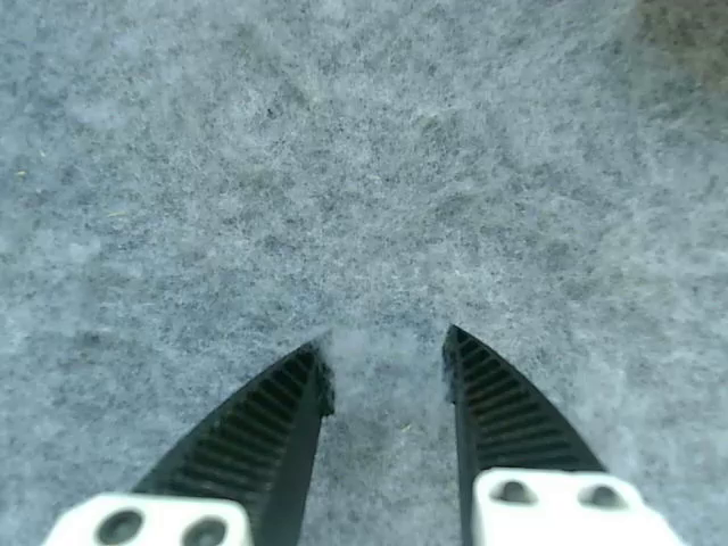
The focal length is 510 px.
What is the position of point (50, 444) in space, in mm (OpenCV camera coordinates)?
(-82, 45, 135)

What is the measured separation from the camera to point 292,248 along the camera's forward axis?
133mm

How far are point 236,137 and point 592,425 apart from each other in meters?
0.12

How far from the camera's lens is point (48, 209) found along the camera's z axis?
13.7 cm

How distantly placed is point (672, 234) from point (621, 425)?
0.161 ft

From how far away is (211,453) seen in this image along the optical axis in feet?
0.29

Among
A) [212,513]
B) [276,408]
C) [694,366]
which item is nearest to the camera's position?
[212,513]

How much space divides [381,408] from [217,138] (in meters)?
0.08

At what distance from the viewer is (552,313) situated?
12.9 centimetres

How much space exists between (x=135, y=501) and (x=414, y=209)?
89 mm

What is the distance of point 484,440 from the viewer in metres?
0.09

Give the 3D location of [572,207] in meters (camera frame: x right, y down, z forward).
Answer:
(0.053, -0.016, 0.130)

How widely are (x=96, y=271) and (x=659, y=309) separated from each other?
14.4cm

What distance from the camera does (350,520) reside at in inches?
5.13

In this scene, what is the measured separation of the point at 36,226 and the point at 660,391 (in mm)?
166

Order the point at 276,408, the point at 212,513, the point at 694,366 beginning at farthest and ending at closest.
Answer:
the point at 694,366 → the point at 276,408 → the point at 212,513

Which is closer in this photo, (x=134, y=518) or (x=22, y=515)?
(x=134, y=518)

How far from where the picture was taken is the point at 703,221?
0.13 m

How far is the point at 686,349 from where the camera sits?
0.13 meters

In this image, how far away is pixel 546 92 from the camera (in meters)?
0.13

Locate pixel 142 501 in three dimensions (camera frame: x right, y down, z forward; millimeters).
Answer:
(-31, 32, 72)

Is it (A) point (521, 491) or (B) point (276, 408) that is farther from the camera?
(B) point (276, 408)
